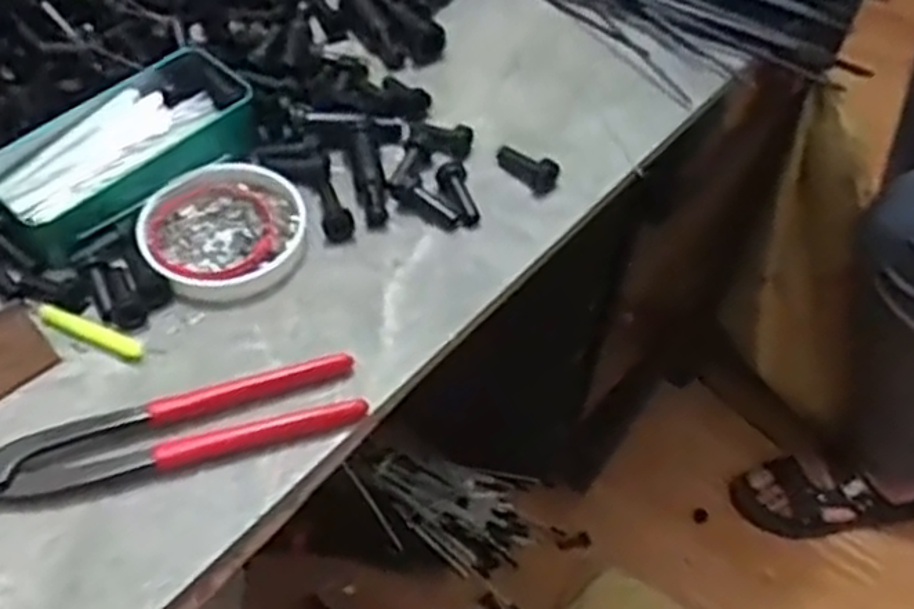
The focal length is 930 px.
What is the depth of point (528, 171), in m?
0.527
